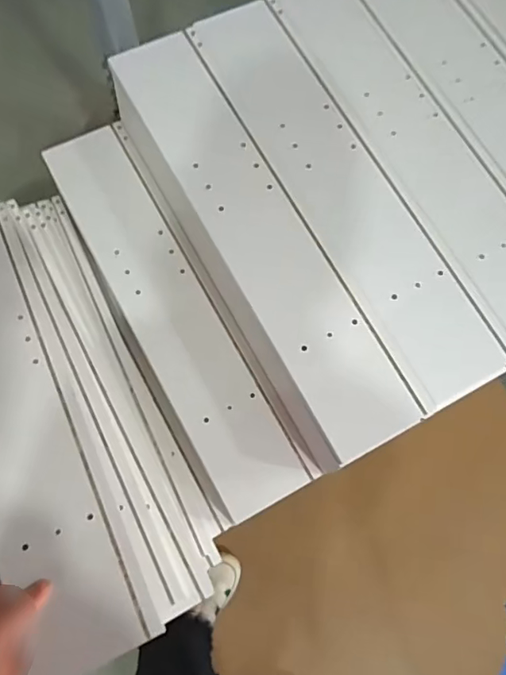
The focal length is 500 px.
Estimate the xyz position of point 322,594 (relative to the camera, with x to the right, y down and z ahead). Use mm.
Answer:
(140, 522, 987)

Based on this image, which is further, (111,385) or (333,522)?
(333,522)

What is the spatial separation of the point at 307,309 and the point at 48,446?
30.9cm

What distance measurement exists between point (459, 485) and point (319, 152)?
82.0 centimetres

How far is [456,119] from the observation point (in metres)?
0.636

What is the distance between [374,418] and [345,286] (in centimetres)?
15.0

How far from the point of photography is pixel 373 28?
2.202ft

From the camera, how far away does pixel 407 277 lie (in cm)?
56.6

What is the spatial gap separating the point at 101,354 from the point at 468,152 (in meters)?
0.526

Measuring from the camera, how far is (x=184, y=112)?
60.9 cm

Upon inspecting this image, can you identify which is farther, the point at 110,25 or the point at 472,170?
the point at 110,25

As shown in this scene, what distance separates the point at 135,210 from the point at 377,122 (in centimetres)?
32.8

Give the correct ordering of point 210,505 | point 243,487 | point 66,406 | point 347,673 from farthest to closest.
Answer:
point 347,673 → point 210,505 → point 243,487 → point 66,406

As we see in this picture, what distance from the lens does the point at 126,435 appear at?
61.3cm

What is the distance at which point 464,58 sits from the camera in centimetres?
66.5

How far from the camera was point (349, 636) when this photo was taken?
0.978 meters

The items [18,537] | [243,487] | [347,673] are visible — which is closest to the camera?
[18,537]

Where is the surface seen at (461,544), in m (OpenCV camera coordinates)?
(0.451, 0.448, 1.060)

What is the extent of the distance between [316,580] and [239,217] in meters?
0.771

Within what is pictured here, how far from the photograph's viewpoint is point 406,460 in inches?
41.82

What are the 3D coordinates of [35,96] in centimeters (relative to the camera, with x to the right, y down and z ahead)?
(-67.5, -74.4, 157.0)

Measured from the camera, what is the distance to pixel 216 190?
58.2cm

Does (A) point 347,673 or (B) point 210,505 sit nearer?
(B) point 210,505
